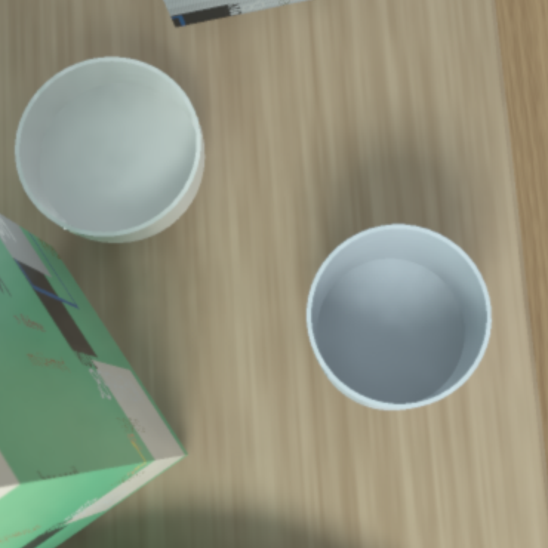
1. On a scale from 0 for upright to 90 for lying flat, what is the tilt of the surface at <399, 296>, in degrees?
90°
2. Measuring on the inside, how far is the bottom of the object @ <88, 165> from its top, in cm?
1.9 cm
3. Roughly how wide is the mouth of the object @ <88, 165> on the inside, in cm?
6.2 cm
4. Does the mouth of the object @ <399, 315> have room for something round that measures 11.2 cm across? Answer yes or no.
No
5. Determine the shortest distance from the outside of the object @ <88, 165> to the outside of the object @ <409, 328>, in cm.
5.7 cm
